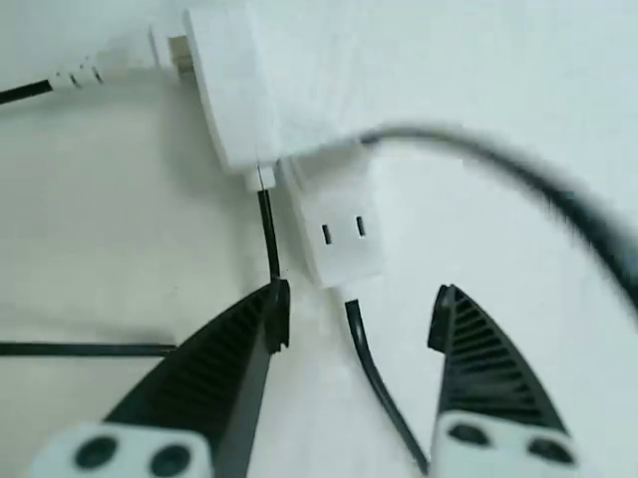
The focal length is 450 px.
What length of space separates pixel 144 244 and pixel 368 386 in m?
0.103

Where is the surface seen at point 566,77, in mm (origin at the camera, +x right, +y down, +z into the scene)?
(103, -71, 196)

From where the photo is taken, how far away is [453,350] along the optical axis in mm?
101

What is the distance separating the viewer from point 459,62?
0.187m

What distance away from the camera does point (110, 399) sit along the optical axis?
16.5 centimetres

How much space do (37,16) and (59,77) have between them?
28 mm

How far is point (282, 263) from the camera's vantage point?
175 mm

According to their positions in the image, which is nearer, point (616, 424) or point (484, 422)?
point (484, 422)

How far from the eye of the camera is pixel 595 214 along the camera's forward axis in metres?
0.200

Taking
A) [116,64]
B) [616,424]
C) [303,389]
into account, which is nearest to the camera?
[116,64]

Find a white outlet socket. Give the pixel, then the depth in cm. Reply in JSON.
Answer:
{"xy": [338, 234], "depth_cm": 17.1}

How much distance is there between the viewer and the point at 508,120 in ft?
0.628

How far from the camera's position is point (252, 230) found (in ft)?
0.565

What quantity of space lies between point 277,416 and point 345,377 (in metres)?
0.030

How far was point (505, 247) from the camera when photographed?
0.192 metres

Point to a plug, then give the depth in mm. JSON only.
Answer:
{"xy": [150, 51], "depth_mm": 143}

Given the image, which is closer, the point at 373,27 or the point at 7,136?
the point at 7,136

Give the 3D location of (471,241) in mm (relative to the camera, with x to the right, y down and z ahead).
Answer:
(60, 1, 189)

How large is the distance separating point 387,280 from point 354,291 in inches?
0.57
